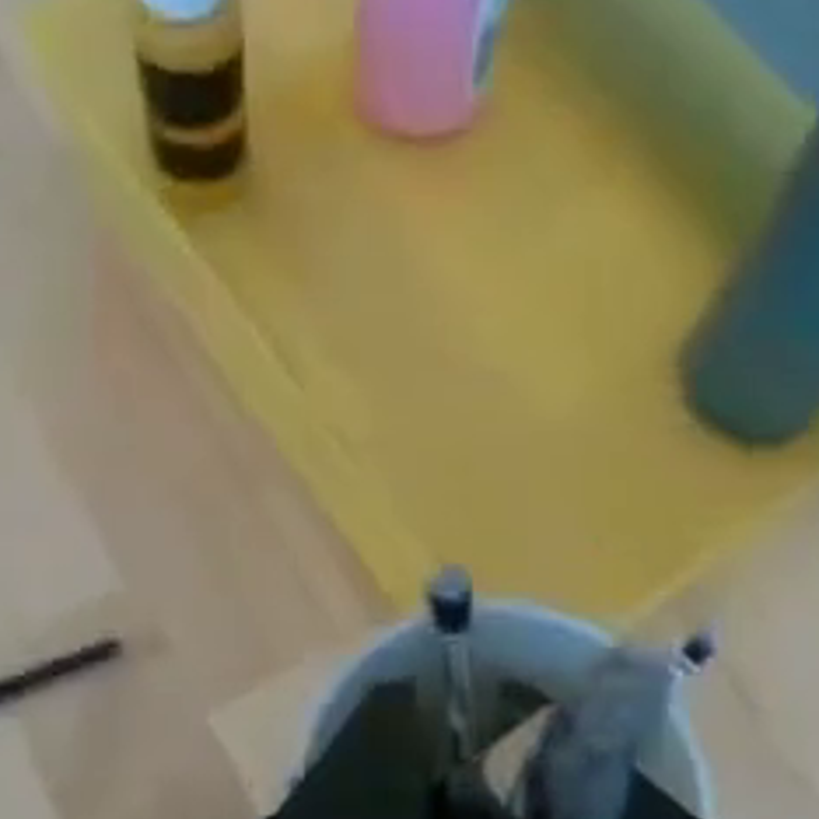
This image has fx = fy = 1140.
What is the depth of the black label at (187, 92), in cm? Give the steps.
True size ~ 2.9 cm
Opposite edges: (146, 96), (240, 89)
Apparent size = sqrt((240 - 146)**2 + (96 - 89)**2) = 94 px
Distance from the camera = focal length * true size / apparent size = 1140 * 2.9 / 94 = 35.2 cm
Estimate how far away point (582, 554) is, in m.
0.35
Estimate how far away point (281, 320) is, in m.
0.38
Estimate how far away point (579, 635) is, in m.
0.22
